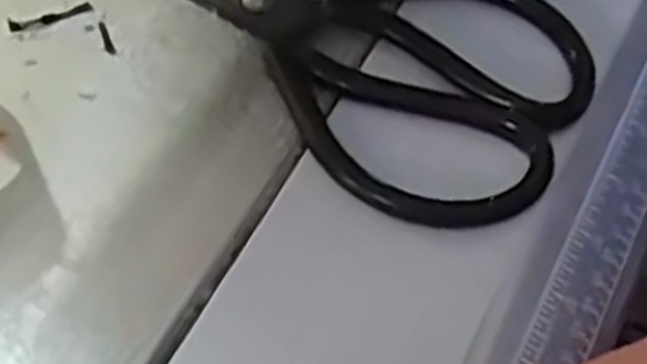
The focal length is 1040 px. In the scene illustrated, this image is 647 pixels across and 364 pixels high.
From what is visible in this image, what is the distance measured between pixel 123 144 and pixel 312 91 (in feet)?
0.22

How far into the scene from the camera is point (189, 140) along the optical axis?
354mm

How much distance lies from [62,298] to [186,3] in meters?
0.12

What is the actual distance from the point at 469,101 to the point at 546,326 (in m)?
0.08

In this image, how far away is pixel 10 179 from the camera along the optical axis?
342mm

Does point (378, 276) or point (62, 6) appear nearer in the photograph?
point (378, 276)

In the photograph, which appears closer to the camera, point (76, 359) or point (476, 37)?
point (76, 359)

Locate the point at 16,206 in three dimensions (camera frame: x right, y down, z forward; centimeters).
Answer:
(-9.8, 0.8, 33.7)

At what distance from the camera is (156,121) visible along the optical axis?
35.7 centimetres

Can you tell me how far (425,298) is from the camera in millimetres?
328

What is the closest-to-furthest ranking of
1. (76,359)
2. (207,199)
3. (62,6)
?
(76,359)
(207,199)
(62,6)

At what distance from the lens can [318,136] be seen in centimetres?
34.7

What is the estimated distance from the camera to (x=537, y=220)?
1.095 ft

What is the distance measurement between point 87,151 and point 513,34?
15.6 cm

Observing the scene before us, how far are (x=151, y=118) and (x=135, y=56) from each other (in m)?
0.03

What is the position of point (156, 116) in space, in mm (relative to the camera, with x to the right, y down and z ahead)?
(-57, -22, 358)

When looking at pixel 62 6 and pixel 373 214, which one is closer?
pixel 373 214

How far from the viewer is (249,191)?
1.130 feet

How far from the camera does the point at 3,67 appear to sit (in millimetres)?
364

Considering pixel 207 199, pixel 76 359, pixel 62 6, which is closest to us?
pixel 76 359

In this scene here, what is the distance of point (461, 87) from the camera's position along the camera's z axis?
0.36 m

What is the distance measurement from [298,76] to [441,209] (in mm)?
73

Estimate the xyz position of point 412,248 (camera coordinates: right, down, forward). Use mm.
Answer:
(28, 21, 330)
